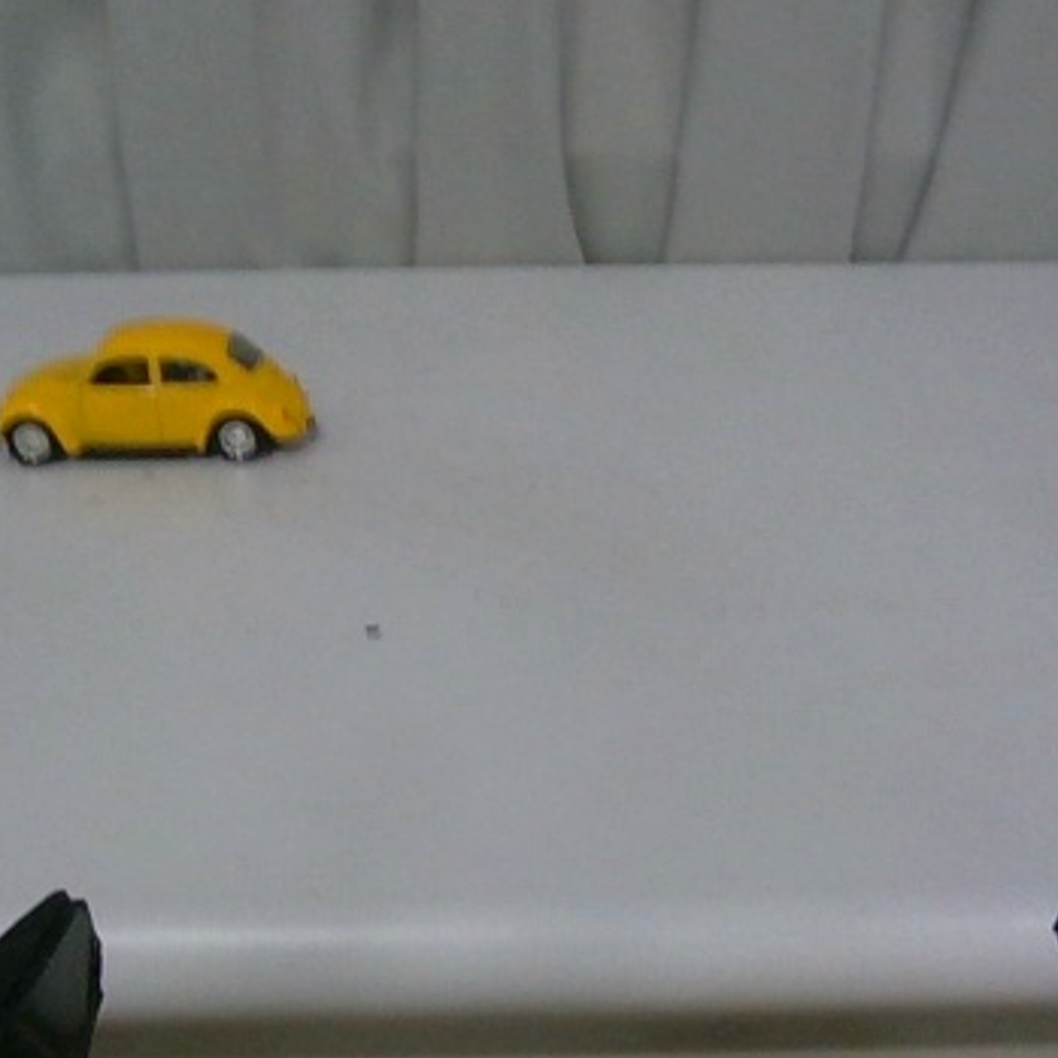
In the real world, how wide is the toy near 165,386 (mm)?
I'd estimate 51 mm.
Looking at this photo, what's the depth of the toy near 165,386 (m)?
Roughly 0.480 m from the viewpoint.
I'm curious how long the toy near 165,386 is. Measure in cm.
About 11.9 cm, I think.
